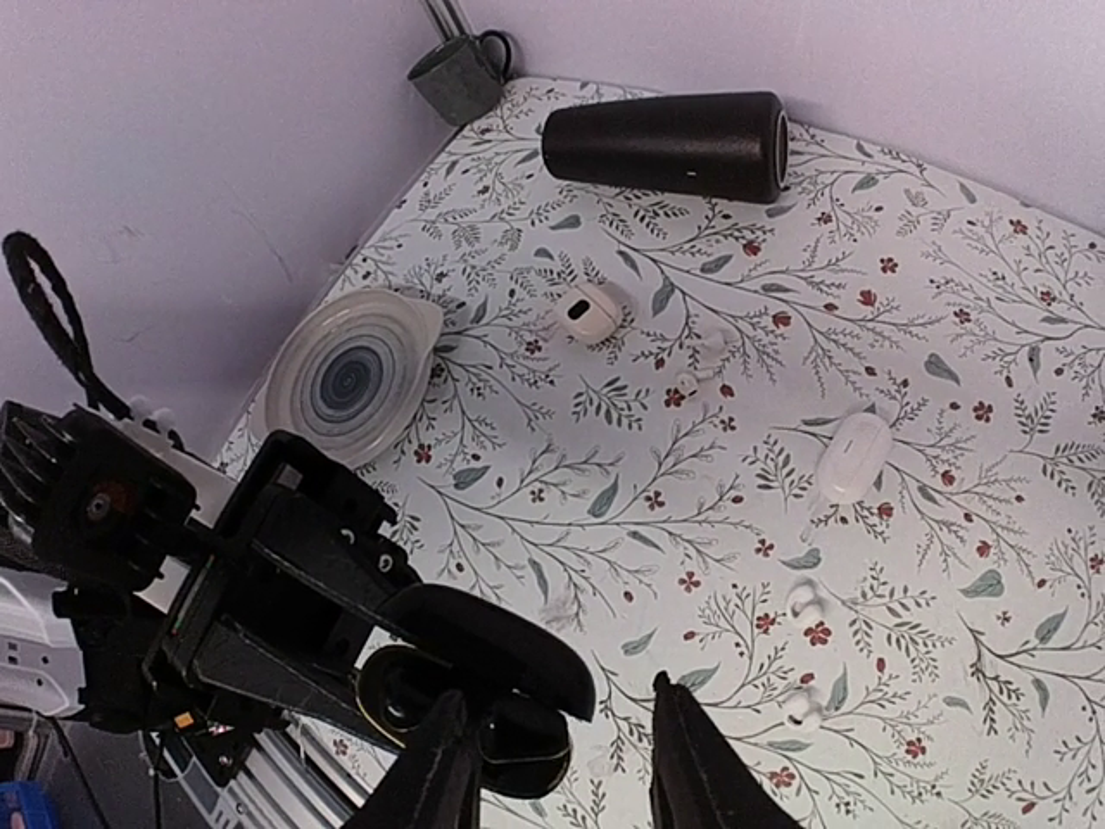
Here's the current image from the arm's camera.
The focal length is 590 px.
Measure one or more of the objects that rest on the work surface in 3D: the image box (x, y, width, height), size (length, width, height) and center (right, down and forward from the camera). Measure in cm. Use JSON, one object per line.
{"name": "small white plastic piece", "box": [817, 413, 76, 91], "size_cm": [6.3, 3.9, 2.4], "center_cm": [20.0, 3.2, 35.6]}
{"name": "black cylinder", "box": [542, 92, 247, 112], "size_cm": [21.5, 6.6, 9.4], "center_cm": [9.7, -22.4, 47.0]}
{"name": "small white plastic piece", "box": [556, 283, 66, 62], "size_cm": [4.9, 4.2, 2.5], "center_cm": [3.0, -7.8, 46.6]}

